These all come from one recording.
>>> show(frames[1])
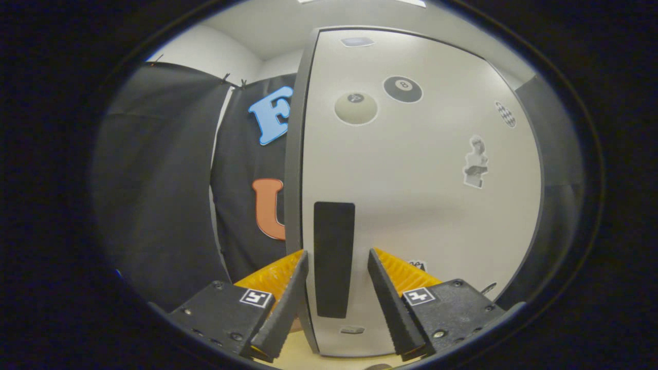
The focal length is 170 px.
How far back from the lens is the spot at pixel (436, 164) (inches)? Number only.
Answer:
4.9
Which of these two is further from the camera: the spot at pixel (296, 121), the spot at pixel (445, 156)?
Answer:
spot at pixel (296, 121)
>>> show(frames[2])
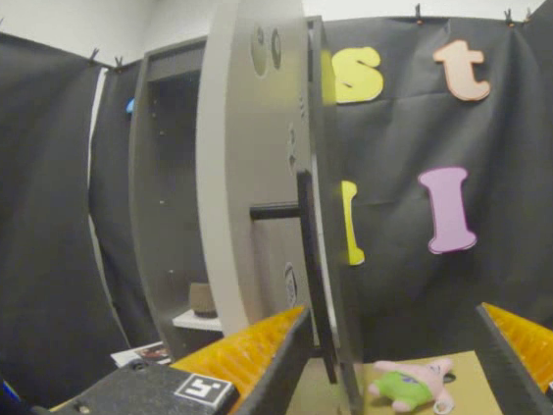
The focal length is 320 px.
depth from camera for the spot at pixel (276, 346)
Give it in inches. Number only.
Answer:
4.9
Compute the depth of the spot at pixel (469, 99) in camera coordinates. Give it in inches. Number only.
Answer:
34.8
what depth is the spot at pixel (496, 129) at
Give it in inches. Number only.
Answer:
33.3
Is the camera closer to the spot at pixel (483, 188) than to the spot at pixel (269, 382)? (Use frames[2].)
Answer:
no
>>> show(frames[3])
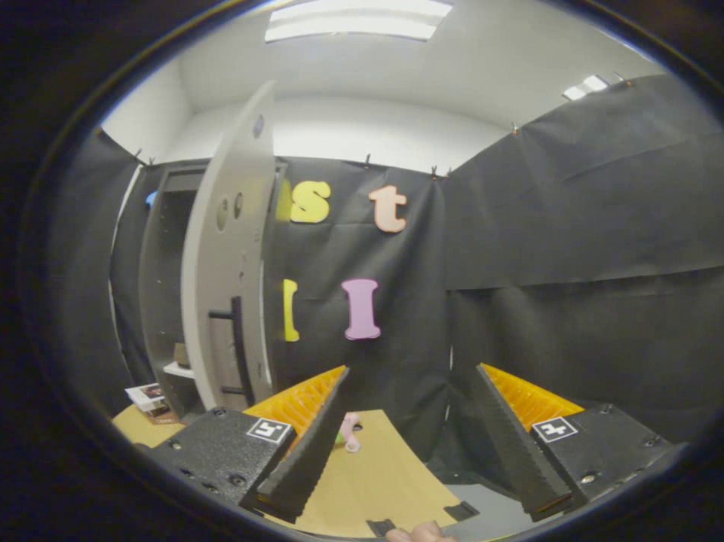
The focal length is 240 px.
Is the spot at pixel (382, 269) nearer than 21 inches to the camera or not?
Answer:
no
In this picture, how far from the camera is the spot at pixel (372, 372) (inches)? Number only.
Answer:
43.1
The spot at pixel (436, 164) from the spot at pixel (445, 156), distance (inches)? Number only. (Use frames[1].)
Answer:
0.6
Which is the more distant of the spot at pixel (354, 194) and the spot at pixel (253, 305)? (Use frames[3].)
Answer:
spot at pixel (354, 194)
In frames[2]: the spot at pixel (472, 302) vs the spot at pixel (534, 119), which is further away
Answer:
spot at pixel (472, 302)
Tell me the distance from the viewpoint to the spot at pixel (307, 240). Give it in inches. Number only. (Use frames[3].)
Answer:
44.1
